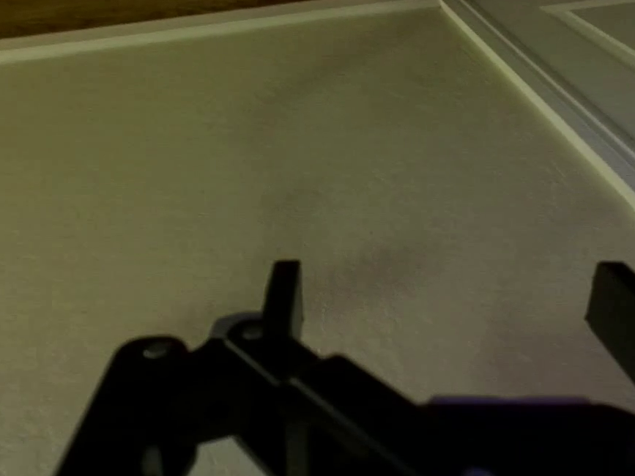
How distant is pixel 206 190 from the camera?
636 millimetres

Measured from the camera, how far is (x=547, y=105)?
0.700 metres

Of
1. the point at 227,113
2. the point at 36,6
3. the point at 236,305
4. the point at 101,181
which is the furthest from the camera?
the point at 36,6

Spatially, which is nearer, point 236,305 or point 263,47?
point 236,305

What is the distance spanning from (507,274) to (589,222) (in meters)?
0.120

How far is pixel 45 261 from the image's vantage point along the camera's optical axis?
0.560 meters

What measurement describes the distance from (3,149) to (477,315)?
2.255 ft

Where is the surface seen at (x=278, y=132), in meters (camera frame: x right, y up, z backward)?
(-0.052, 0.143, -0.736)

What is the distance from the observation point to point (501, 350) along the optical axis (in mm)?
406

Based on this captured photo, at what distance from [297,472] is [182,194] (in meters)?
0.563

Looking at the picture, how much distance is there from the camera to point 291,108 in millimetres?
797

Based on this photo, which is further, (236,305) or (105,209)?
(105,209)

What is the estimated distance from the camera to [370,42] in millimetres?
1000

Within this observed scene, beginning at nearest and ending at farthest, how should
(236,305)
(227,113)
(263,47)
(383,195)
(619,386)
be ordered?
(619,386) → (236,305) → (383,195) → (227,113) → (263,47)

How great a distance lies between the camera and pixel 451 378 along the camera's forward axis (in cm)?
39.0

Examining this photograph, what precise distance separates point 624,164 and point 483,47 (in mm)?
413

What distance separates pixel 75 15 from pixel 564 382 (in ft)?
4.161

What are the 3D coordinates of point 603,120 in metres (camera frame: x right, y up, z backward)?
(0.364, 0.150, -0.665)

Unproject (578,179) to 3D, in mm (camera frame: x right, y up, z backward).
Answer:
(289, 64, -579)

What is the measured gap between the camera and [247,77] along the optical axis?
2.993 feet

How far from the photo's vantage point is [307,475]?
0.333 feet

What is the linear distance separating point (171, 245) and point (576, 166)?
45.7 centimetres
